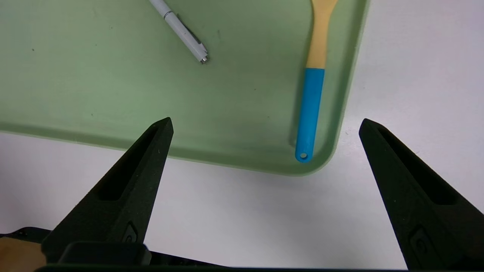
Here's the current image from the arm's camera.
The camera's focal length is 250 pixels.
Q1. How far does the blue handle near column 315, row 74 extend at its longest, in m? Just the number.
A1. 0.077

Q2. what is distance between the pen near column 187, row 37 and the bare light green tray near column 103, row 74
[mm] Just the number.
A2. 94

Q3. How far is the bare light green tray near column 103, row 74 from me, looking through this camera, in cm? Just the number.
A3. 23.0

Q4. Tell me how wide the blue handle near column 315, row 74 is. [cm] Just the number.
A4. 1.5

